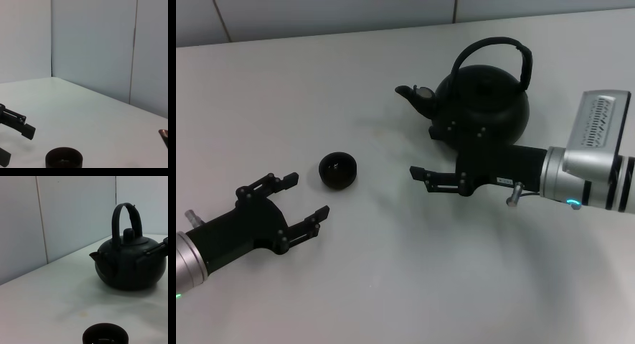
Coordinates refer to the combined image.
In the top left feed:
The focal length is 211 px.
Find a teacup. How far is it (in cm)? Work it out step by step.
Position in the image: (64, 159)
Opposite edges: (45, 157), (82, 157)
Span in the image = 82 - 45 = 37 px
Real span ~ 5.2 cm
Distance from the camera = focal length * real span / span in the image = 211 * 5.2 / 37 = 29.7 cm
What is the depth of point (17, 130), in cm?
32.1
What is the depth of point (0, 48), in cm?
74.5
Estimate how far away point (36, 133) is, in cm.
41.1
